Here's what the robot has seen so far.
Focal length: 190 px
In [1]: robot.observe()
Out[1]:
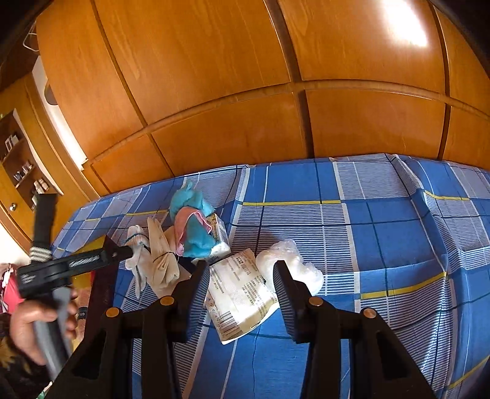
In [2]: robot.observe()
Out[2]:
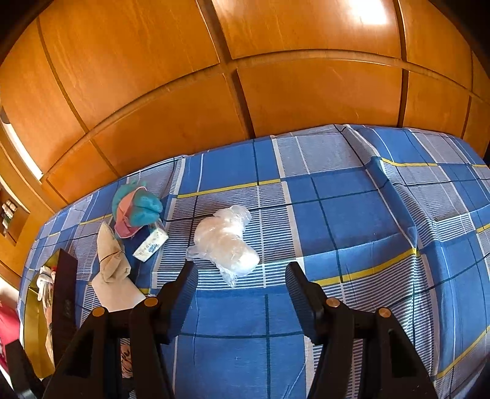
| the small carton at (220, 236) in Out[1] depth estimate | 24.6 cm |
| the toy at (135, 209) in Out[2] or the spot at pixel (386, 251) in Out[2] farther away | the toy at (135, 209) in Out[2] |
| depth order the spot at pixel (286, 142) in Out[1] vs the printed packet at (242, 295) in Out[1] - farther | the spot at pixel (286, 142) in Out[1] |
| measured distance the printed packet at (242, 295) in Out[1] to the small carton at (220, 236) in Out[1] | 9.2 cm |
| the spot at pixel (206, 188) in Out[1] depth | 39.0 cm |
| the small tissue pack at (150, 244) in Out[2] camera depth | 22.0 cm |
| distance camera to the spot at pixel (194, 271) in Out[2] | 10.4 cm |
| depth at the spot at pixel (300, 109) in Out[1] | 31.8 cm |
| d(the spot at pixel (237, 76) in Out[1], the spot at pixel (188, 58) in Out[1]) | 10.9 cm |
